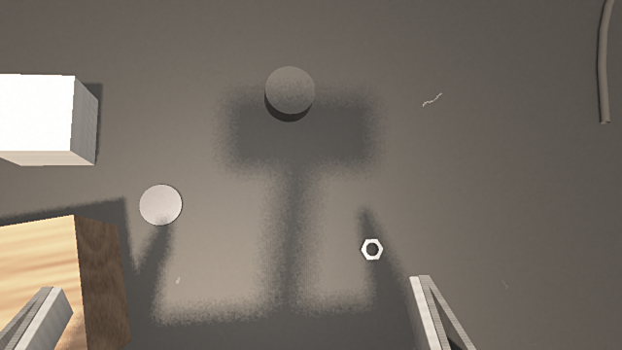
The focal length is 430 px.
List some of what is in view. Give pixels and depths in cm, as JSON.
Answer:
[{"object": "cap", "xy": [289, 93], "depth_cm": 21.1}, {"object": "nut", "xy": [375, 244], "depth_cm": 21.4}, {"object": "block", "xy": [70, 266], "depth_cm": 14.7}, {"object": "coin", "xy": [160, 205], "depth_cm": 20.4}]

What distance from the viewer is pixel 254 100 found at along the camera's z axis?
0.728 ft

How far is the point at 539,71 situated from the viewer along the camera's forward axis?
0.818 ft

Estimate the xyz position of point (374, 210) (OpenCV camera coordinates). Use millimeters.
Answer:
(32, 18, 220)

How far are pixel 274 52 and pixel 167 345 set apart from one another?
0.501 ft

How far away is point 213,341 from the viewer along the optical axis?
198 mm

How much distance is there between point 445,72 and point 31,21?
215 millimetres

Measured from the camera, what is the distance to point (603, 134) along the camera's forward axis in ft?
0.813

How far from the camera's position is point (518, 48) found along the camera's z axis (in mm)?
250

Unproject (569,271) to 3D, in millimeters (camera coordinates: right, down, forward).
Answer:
(137, 51, 229)

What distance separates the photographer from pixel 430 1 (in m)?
0.248

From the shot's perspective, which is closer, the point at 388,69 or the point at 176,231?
the point at 176,231

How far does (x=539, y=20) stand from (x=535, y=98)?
1.95 inches

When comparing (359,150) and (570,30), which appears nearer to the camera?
(359,150)

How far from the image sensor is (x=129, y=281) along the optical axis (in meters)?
0.198

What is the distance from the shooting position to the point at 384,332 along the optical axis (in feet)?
0.688

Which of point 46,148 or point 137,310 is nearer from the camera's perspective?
point 46,148

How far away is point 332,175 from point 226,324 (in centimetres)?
8.7
